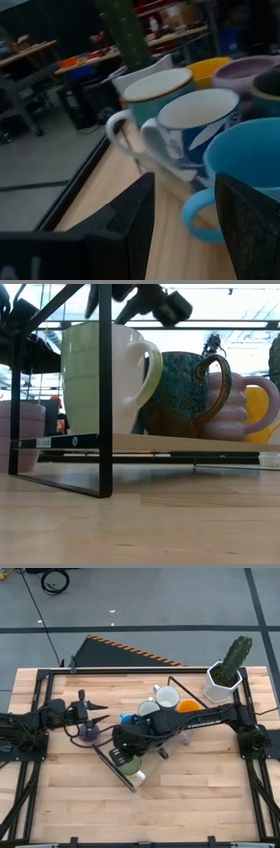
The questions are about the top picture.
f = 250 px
How far does the blue mug located at (267, 179) sit to either side of the jaws, in inches?
=> I'd say 3 inches to the right.
Estimate how much forward motion is left before the fingertips come level with the blue mug located at (267, 179). Measure in inches.
=> 4 inches forward.
